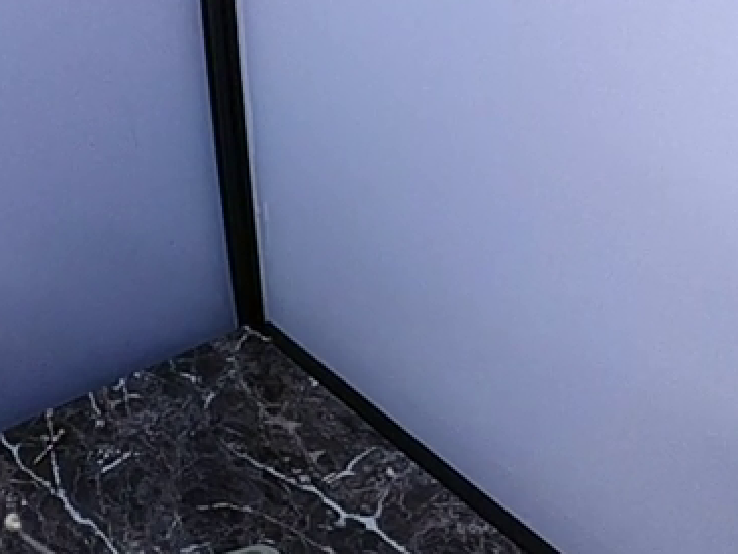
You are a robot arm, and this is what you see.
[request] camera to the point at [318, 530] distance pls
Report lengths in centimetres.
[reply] approximately 60.6 cm
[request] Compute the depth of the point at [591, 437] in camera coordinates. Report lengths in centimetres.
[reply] approximately 52.9 cm
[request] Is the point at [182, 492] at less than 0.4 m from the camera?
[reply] no
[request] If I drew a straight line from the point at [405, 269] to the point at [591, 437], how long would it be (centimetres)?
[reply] approximately 23.5 cm
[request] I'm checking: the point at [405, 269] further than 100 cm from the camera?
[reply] no
